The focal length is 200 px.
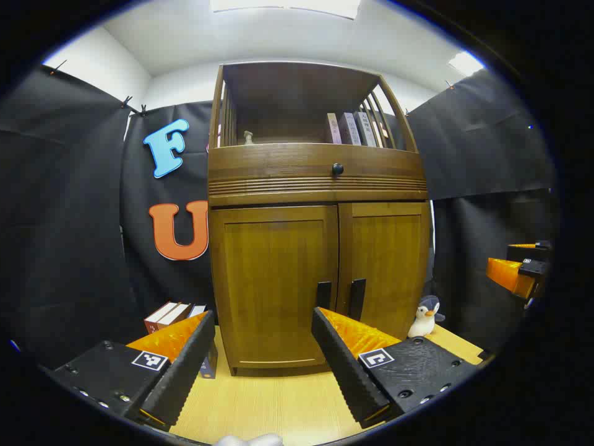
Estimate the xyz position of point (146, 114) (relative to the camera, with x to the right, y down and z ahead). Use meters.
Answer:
(-0.828, -0.740, 0.731)

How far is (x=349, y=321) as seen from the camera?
121 mm

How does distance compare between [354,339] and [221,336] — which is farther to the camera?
[221,336]

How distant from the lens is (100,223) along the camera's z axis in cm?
51.7

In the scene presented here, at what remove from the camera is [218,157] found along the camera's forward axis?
393 millimetres

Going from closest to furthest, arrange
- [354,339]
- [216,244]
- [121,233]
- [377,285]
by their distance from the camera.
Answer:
[354,339], [216,244], [377,285], [121,233]

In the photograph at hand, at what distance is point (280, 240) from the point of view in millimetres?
418

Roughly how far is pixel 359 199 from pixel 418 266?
0.29m

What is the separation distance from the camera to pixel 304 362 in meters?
0.45

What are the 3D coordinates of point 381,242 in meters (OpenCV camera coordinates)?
(0.210, 0.053, 0.456)

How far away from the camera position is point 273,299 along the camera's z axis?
0.42 metres

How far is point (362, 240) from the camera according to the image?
44.9 cm

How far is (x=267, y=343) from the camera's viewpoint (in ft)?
1.41

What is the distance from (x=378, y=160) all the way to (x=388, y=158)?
0.04 m

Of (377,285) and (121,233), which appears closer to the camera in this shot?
(377,285)

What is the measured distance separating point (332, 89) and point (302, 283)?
809 millimetres

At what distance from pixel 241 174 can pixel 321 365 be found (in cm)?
72.4

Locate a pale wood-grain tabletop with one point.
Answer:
[268, 402]
